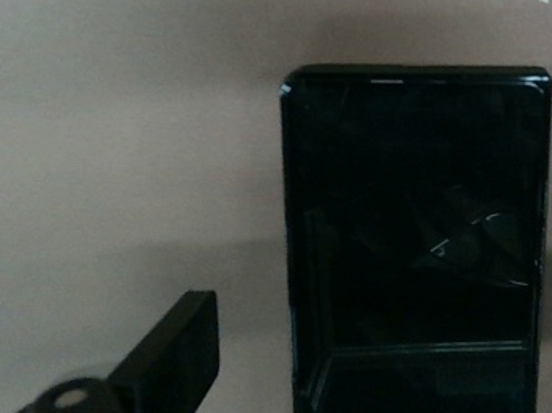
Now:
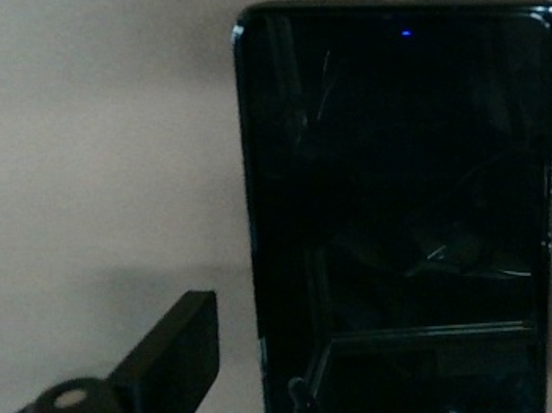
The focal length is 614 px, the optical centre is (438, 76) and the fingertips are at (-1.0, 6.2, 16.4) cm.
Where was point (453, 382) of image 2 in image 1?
[452, 398]
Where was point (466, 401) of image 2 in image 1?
[464, 409]
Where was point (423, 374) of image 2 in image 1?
[422, 390]
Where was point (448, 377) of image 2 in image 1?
[447, 395]
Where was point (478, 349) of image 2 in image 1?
[476, 369]
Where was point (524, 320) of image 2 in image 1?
[522, 340]
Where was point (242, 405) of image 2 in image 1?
[275, 379]
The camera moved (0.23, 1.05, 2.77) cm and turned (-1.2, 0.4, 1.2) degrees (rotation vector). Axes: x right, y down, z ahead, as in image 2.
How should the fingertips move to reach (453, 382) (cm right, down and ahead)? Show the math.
In image 1: (452, 398)
Lens distortion: small
With the camera's turn undone = (452, 398) rotated by (1.2, -0.4, -1.2) degrees = (454, 381)
Parallax in x = 454 − 453 = 1 px, too small to triangulate
Estimated depth ≈ 14.7 cm
Right of the camera = (x − centre x) × depth ÷ focal length = (453 − 438) × 14.7 ÷ 614 = 0.4 cm
Down from the camera = (y − centre y) × depth ÷ focal length = (382 − 76) × 14.7 ÷ 614 = 7.3 cm
Offset = (right, down, depth) − fingertips = (0.4, 7.3, 14.7) − (-1.0, 6.2, 16.4) = (1.4, 1.1, -1.7) cm
Between the fingers? maybe
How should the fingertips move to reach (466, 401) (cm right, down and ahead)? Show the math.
In image 1: (464, 409)
Lens distortion: small
With the camera's turn undone = (464, 409) rotated by (1.2, -0.4, -1.2) degrees = (466, 392)
Parallax in y = 392 − 401 = -9 px, too small to triangulate
Estimated depth ≈ 14.8 cm
Right of the camera = (x − centre x) × depth ÷ focal length = (466 − 438) × 14.8 ÷ 614 = 0.7 cm
Down from the camera = (y − centre y) × depth ÷ focal length = (401 − 76) × 14.8 ÷ 614 = 7.8 cm
Offset = (right, down, depth) − fingertips = (0.7, 7.8, 14.8) − (-1.0, 6.2, 16.4) = (1.7, 1.6, -1.6) cm
Between the fingers? maybe
